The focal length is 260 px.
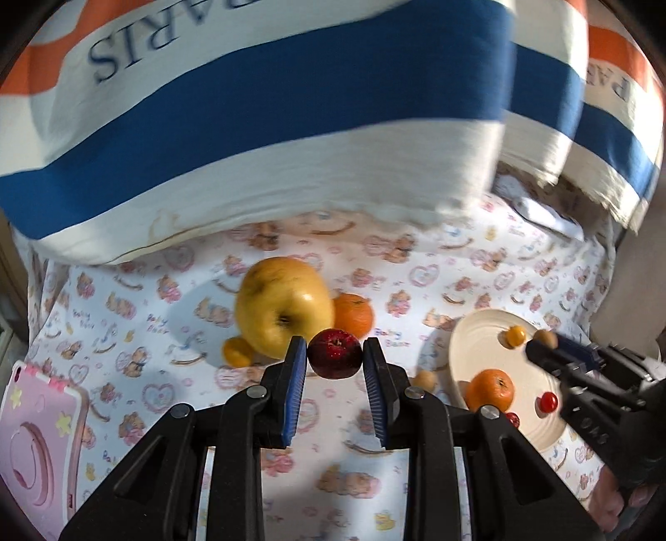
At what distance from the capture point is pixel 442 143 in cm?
8.7

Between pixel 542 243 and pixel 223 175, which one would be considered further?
pixel 542 243

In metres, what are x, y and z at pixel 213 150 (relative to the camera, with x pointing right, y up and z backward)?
(-0.069, 0.075, -0.124)

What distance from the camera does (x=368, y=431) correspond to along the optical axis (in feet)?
0.613

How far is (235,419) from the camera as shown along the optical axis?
64 millimetres

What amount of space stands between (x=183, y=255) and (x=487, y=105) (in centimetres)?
27.1

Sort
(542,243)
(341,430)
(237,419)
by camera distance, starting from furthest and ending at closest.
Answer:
(542,243) > (341,430) > (237,419)

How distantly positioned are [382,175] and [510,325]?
0.296 meters

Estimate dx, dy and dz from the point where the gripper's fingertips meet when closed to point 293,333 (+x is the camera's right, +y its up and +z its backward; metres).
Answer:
(-0.030, -0.009, -0.066)

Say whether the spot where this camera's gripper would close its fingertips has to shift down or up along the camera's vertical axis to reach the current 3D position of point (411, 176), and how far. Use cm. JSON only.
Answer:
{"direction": "up", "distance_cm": 7.8}

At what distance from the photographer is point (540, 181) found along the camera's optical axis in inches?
5.66

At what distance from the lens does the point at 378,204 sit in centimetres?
11.7

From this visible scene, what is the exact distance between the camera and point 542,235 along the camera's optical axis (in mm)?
244

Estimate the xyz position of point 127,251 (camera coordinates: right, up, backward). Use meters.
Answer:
(-0.148, 0.019, -0.141)

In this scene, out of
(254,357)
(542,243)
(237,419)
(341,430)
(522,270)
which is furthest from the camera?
(522,270)

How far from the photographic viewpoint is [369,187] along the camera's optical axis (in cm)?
11.7

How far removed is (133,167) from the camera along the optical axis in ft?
0.394

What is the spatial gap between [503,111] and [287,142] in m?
0.112

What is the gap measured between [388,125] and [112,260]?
0.203 meters

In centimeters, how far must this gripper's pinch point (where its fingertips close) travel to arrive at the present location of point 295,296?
6.6

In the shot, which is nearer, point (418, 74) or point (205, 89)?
point (418, 74)

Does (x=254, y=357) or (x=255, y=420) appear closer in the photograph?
(x=255, y=420)

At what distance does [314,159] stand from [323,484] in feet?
0.729

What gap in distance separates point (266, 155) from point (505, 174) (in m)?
0.370

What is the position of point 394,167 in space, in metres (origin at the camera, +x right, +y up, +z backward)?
(0.028, 0.049, -0.103)

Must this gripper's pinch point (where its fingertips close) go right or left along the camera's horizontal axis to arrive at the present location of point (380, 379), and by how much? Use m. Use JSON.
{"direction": "right", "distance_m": 0.018}

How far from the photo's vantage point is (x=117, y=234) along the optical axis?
0.444 ft
